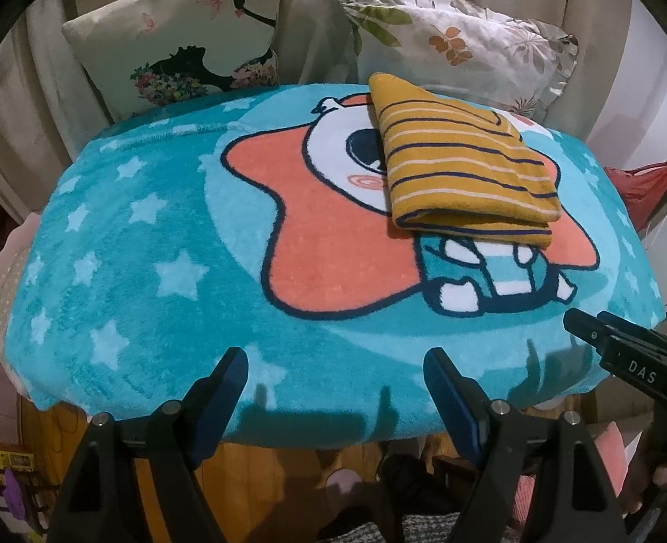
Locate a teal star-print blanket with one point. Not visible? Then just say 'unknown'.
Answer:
column 131, row 254
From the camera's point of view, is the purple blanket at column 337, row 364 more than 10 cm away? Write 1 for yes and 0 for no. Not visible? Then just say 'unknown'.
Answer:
unknown
